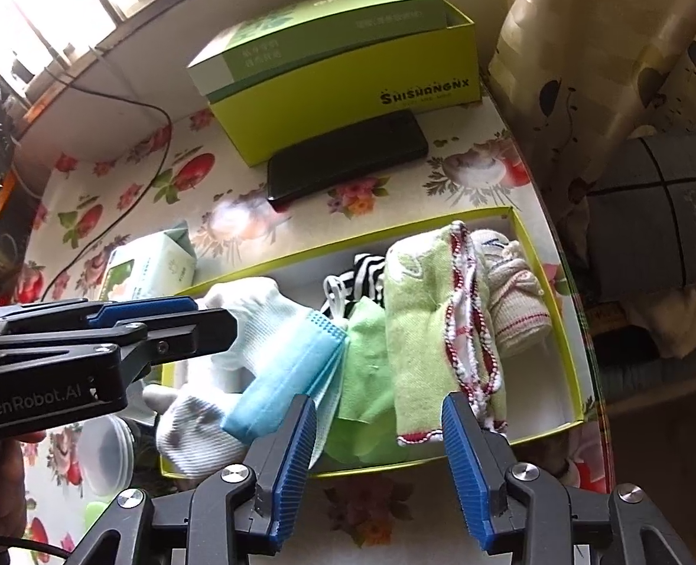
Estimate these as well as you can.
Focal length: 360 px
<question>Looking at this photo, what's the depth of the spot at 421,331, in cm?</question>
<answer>approx. 17.5 centimetres</answer>
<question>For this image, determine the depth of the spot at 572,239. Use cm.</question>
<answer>approx. 42.2 centimetres</answer>
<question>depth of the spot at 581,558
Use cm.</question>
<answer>approx. 13.7 centimetres</answer>
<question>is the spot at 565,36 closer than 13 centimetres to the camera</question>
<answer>no</answer>
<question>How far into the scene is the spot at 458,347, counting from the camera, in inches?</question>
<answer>approx. 6.1 inches</answer>
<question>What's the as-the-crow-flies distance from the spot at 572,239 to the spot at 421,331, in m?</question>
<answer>approx. 0.373 metres</answer>
